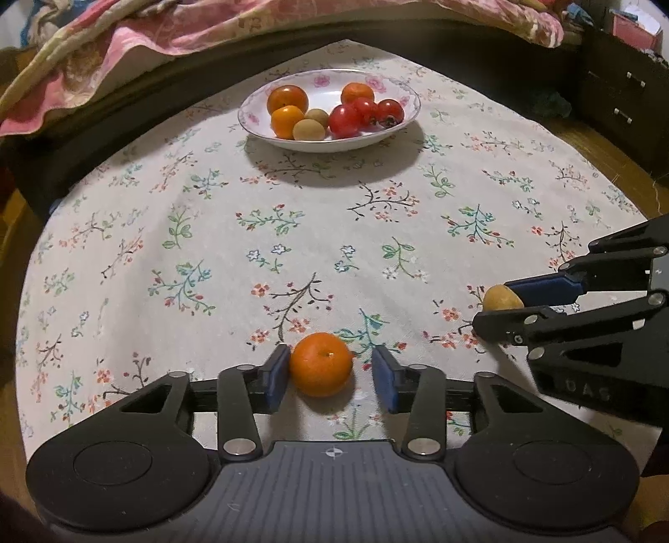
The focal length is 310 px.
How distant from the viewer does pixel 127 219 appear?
242 mm

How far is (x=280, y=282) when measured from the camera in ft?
0.650

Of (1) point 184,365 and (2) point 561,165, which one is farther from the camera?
(2) point 561,165

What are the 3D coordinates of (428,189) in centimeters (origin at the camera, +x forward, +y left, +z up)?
(24.2, -7.8, 7.7)

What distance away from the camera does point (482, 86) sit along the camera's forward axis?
0.625 meters

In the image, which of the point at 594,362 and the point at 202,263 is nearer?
the point at 594,362

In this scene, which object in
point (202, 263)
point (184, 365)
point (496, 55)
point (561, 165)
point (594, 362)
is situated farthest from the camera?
point (496, 55)

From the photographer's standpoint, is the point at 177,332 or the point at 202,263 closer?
the point at 177,332

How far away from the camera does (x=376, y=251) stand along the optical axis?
0.686 feet

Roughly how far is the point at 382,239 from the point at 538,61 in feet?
3.334

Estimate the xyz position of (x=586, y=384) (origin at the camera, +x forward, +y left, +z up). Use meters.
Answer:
(0.077, -0.087, -0.035)

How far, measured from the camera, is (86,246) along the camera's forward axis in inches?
8.93

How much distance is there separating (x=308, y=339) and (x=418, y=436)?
8.9 cm

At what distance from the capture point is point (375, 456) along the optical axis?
58mm

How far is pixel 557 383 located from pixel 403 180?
202 millimetres

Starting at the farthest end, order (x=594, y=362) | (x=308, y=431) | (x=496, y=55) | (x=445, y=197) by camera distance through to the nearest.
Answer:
(x=496, y=55)
(x=445, y=197)
(x=308, y=431)
(x=594, y=362)

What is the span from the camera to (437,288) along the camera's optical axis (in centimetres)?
19.1

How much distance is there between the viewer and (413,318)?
0.180 m

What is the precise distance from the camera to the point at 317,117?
26.5 centimetres

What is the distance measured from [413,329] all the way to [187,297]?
14.7 centimetres

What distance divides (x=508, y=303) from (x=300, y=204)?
16.5 cm

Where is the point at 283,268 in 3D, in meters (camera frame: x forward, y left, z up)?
(0.204, 0.033, 0.010)

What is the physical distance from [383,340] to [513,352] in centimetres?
8.1
